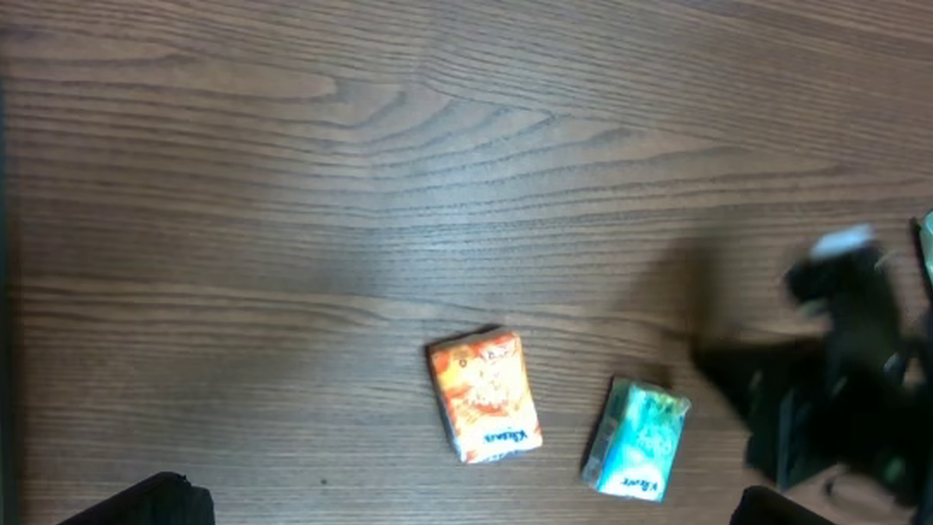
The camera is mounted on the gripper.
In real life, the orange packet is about 8 cm long.
